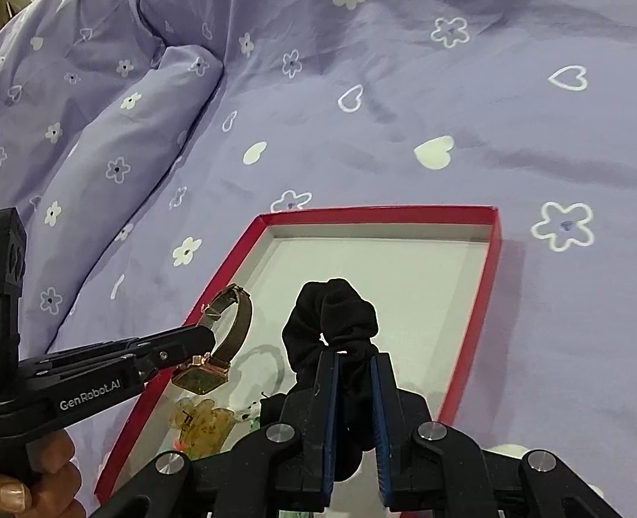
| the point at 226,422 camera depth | 21.0 centimetres |
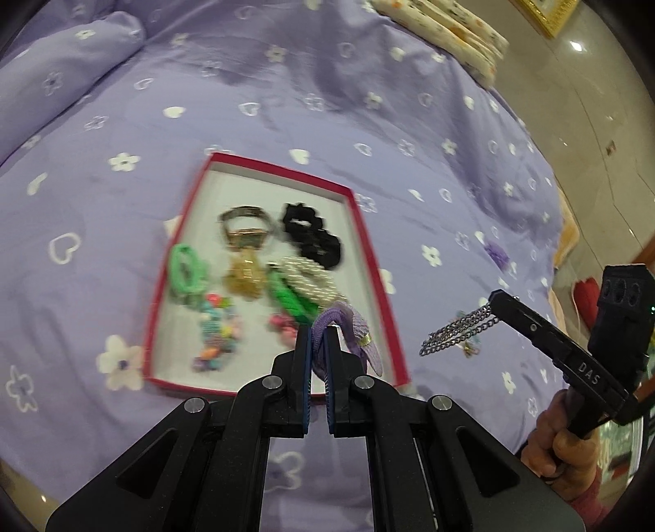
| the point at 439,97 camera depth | 48.1 centimetres |
